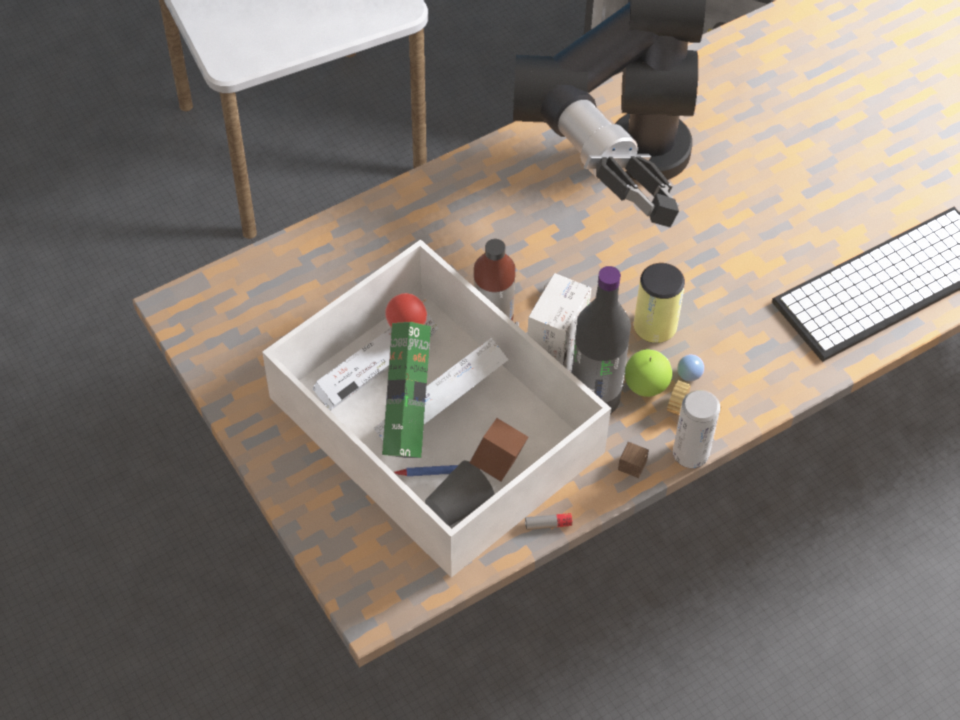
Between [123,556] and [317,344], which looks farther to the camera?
[123,556]

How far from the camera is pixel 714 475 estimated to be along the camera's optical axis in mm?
3251

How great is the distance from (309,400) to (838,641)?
1.155 meters

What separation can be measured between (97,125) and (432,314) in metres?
1.357

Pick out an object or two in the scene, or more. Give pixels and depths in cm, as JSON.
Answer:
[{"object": "box", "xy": [459, 380], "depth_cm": 248.3}, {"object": "can", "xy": [658, 302], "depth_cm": 255.0}]

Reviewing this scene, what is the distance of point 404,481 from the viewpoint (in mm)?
2498

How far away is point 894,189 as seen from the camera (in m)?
2.814

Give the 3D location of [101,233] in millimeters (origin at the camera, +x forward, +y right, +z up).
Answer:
(3553, -770, 257)

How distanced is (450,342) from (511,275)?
154 mm

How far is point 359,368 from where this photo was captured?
8.387 feet

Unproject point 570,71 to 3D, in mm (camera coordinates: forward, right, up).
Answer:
(2646, 137, 437)

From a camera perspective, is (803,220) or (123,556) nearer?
(803,220)

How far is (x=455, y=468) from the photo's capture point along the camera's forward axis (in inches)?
96.55

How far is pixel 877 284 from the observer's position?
2686 mm

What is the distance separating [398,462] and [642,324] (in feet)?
1.392

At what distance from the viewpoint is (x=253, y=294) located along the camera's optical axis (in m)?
2.683

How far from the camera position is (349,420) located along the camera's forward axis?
2.555m

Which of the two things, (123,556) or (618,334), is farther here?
(123,556)
